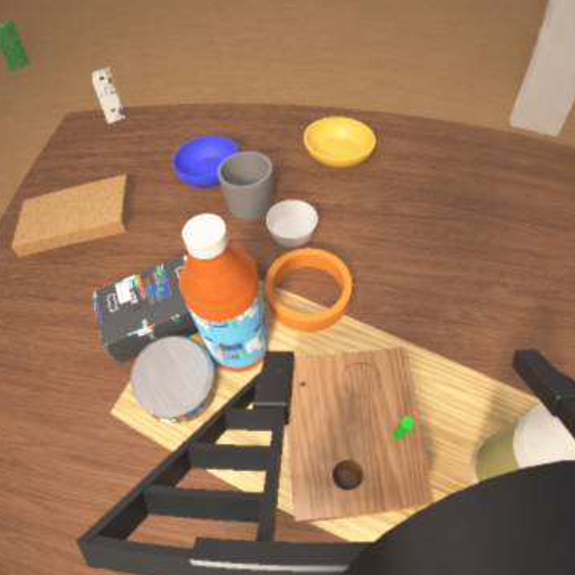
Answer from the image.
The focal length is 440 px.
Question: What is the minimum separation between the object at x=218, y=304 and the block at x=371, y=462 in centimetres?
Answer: 3.0 cm

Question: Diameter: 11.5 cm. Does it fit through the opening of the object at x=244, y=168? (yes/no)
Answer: No

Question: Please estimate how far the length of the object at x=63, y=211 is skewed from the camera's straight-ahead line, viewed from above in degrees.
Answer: 85°

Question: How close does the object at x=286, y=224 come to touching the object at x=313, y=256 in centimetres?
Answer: 1.8 cm

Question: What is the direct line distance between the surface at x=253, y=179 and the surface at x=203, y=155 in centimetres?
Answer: 9.7 cm

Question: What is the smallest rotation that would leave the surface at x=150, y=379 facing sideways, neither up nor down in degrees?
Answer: 90°

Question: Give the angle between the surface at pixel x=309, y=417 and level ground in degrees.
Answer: 0°

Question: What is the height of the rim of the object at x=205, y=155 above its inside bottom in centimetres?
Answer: 2.9 cm

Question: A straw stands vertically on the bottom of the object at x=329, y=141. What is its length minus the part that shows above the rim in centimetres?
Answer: 2.6 cm

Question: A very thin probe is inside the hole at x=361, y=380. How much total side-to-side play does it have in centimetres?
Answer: 3.5 cm

